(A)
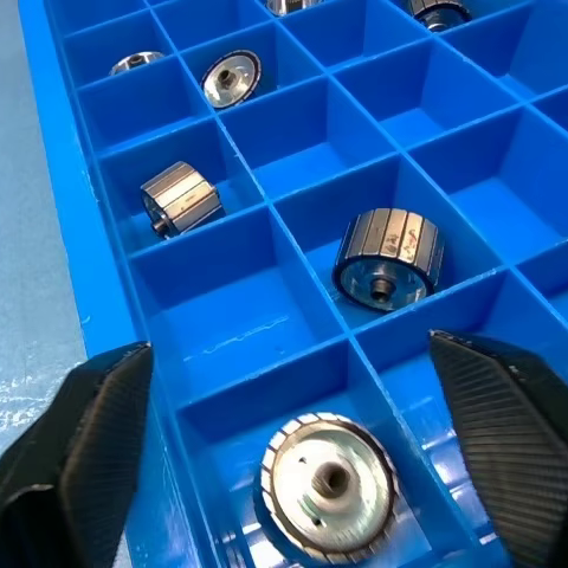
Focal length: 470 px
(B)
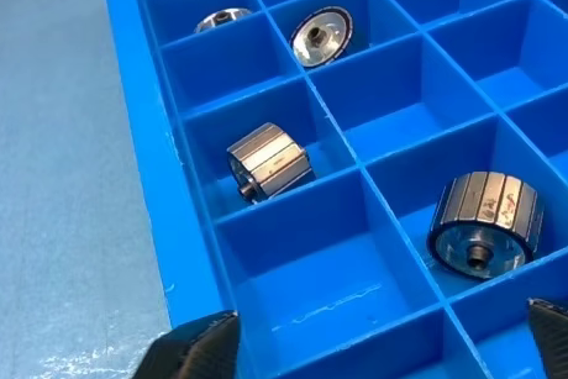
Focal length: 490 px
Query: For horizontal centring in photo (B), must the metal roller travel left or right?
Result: Left.
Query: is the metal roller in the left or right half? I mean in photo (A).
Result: Right.
